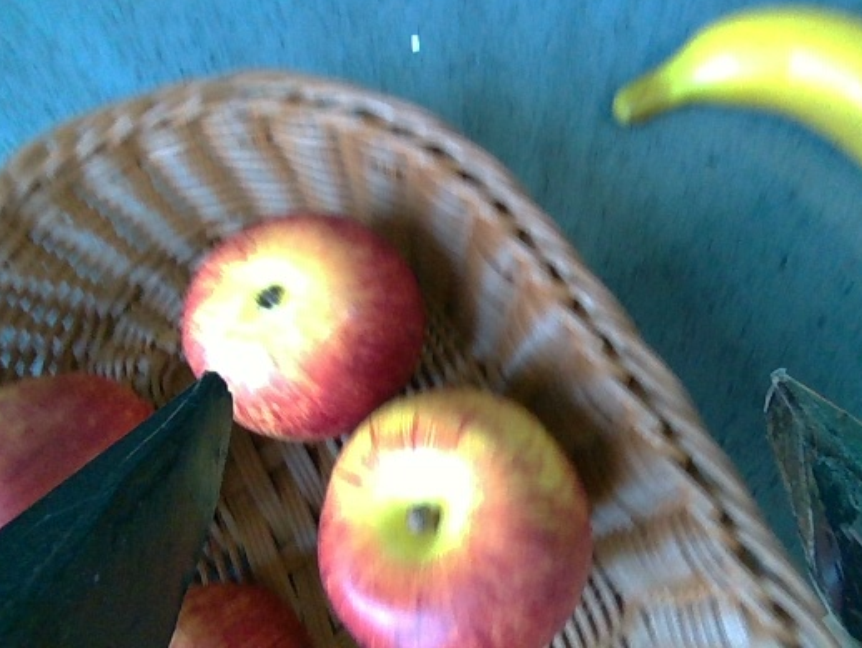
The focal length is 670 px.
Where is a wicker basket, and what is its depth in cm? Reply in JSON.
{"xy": [60, 269], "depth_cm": 24.1}
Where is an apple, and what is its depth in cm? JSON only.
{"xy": [456, 518], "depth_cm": 15.5}
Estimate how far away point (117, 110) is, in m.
0.225
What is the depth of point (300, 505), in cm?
22.9
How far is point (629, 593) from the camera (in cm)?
20.1
